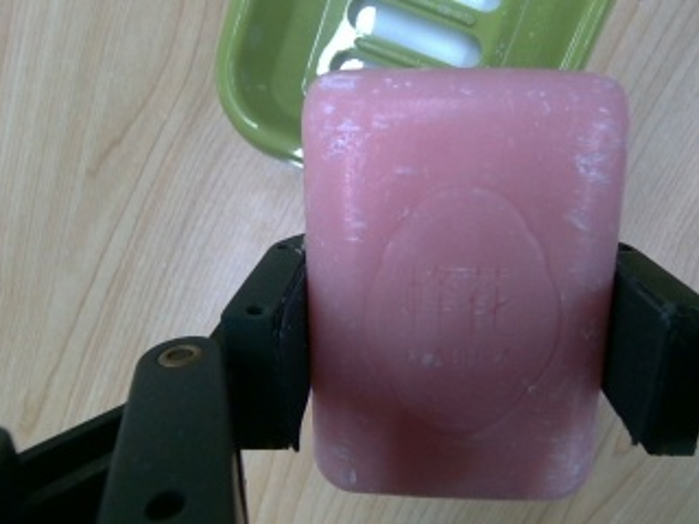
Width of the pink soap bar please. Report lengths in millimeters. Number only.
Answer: 50
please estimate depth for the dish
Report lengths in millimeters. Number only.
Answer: 149
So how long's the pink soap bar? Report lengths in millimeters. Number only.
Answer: 71
